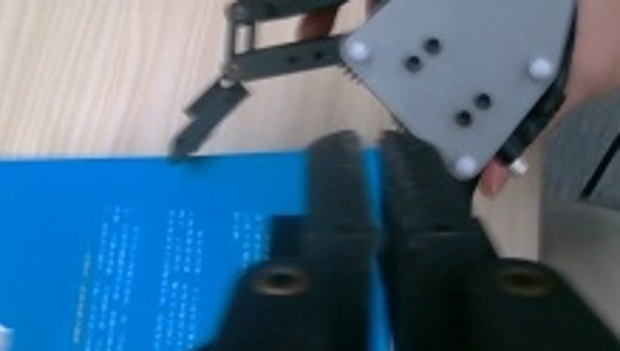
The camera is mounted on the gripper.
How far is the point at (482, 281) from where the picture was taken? 7.4 cm.
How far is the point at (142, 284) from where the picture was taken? 23.9 cm.
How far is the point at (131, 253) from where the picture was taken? 24.5 cm.
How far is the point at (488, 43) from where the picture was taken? 18.1 cm.
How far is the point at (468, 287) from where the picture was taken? 7.6 cm.
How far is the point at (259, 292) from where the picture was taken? 7.3 cm.
